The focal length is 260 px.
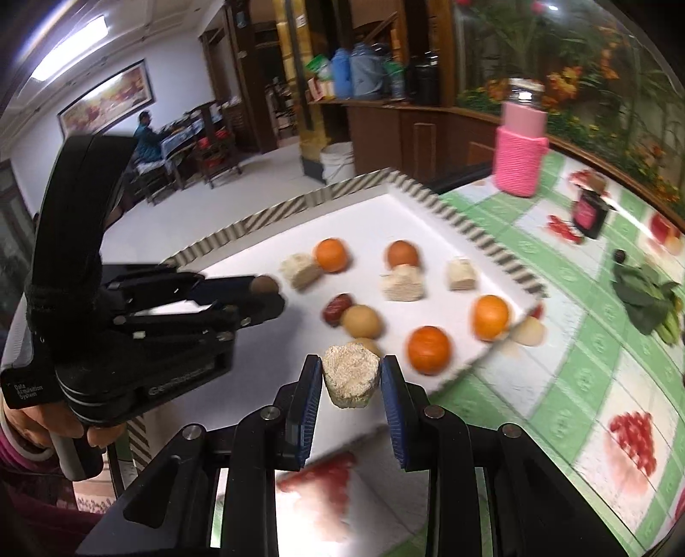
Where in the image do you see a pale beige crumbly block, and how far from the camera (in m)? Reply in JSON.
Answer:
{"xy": [350, 379], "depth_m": 0.110}

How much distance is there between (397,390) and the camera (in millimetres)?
90

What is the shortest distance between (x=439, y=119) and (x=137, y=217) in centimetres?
355.7

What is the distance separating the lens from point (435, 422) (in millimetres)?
71

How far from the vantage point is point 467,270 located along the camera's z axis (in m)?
0.194

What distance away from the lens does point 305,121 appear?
178.4 centimetres

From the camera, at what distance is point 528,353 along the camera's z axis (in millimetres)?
170

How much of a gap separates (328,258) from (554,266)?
0.243 meters

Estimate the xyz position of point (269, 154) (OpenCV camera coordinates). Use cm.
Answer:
(-103.3, -182.5, 296.6)

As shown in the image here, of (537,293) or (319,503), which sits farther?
(537,293)

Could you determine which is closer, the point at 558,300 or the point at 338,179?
the point at 558,300

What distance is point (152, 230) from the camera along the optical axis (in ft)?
6.974

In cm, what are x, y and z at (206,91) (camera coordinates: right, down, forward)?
(-234.4, -332.2, 285.9)

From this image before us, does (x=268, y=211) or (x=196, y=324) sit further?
(x=268, y=211)

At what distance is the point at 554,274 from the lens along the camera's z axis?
0.217 meters

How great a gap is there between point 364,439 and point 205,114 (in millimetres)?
2982

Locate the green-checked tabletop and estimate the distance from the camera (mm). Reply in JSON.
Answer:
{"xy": [557, 386], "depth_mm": 146}

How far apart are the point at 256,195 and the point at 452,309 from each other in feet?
7.615

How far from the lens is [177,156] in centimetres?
248.6
